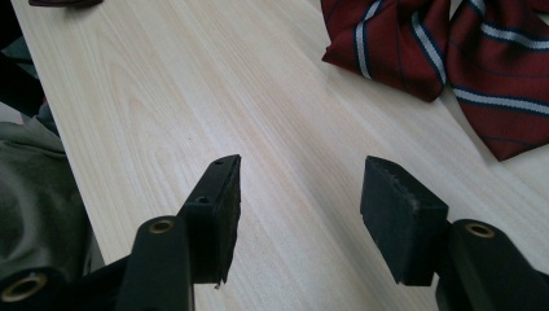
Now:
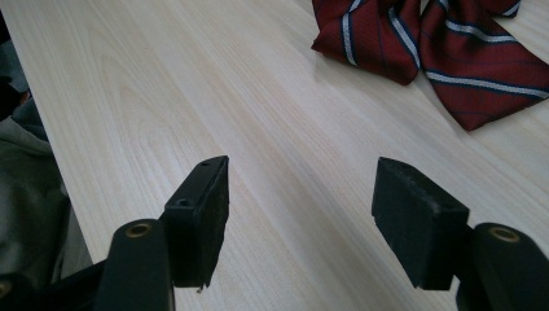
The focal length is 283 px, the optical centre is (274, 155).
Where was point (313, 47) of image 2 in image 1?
[324, 59]
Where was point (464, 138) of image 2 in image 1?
[493, 166]
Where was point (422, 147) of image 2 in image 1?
[444, 174]
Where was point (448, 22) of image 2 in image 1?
[485, 26]
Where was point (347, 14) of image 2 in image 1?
[362, 24]
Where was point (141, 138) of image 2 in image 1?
[150, 153]
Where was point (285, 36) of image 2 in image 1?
[295, 42]
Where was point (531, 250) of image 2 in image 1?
on the gripper
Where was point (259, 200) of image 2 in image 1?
[266, 225]
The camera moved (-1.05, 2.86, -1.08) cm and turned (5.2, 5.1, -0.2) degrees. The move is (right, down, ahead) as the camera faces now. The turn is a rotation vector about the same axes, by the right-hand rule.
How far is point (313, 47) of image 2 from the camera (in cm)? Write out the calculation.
Match in image 1: (324, 59)
Lens distortion: small
Without the rotation = (324, 59) rotated by (-5.2, -5.1, 0.2) degrees = (298, 88)
Shift in y = 88 - 47 = 41 px
Pixels from centre = 88 - 155 = -67 px
Depth = (focal length * move down - pixels from centre * move ahead) / shift = (283 * 2.86 - (-67) * (-1.08)) / 41 = (809.38 - 72.36) / 41 = 737.02 / 41 = 18.0 cm
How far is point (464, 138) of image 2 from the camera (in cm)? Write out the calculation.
Match in image 1: (493, 166)
Lens distortion: small
Without the rotation = (493, 166) rotated by (-5.2, -5.1, 0.2) degrees = (457, 191)
Shift in y = 191 - 138 = 53 px
Pixels from centre = 191 - 155 = 36 px
Depth = (focal length * move down - pixels from centre * move ahead) / shift = (283 * 2.86 - 36 * (-1.08)) / 53 = (809.38 - (-38.88)) / 53 = 848.26 / 53 = 16.0 cm
